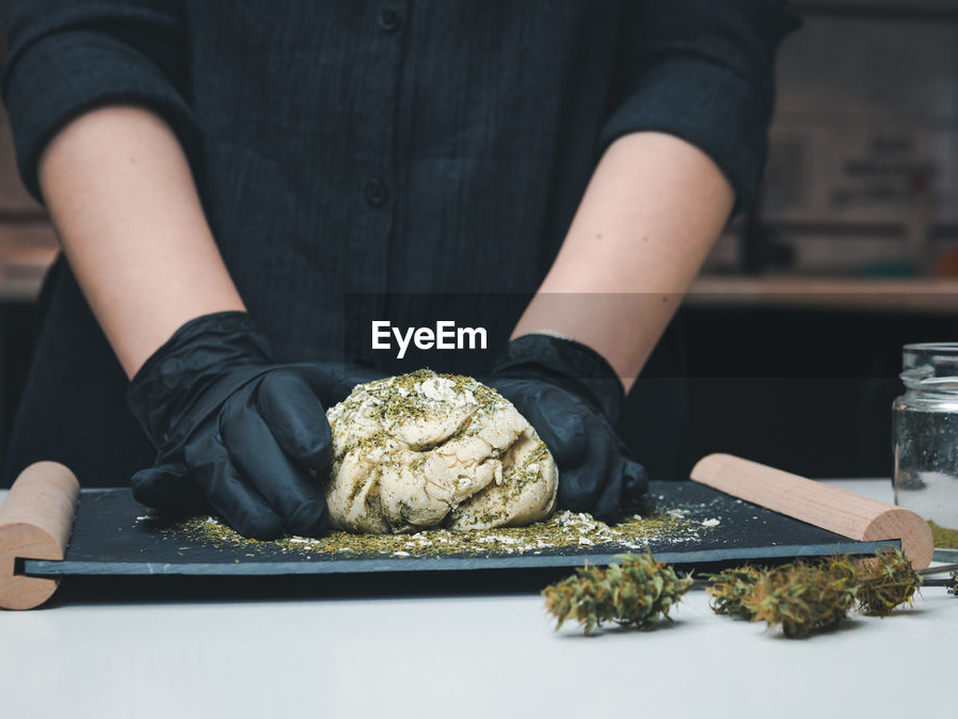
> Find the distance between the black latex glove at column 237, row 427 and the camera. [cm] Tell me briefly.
Roughly 82 cm from the viewpoint.
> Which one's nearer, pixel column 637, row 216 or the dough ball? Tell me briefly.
It's the dough ball.
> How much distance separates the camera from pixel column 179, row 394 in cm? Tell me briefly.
Around 93 cm.
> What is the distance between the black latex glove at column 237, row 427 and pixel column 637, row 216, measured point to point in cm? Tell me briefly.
Estimated: 33 cm.
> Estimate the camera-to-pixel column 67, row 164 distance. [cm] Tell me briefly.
About 104 cm.
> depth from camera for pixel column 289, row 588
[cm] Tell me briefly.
It's roughly 75 cm from the lens.
